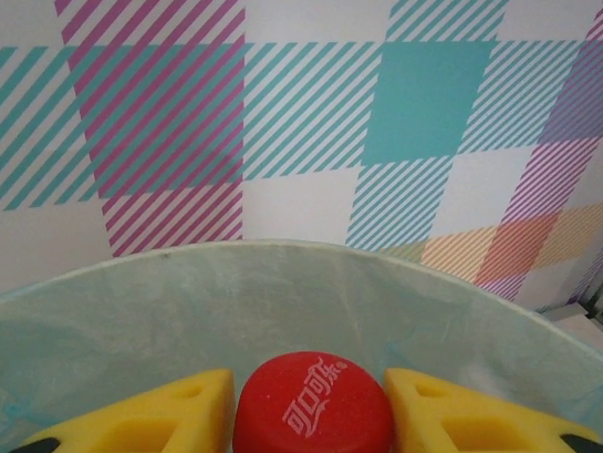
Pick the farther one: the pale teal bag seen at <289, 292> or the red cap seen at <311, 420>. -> the pale teal bag
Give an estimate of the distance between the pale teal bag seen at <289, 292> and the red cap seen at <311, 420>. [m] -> 0.100 m
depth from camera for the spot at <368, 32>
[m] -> 0.254 m
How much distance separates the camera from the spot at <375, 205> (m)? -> 0.346 m
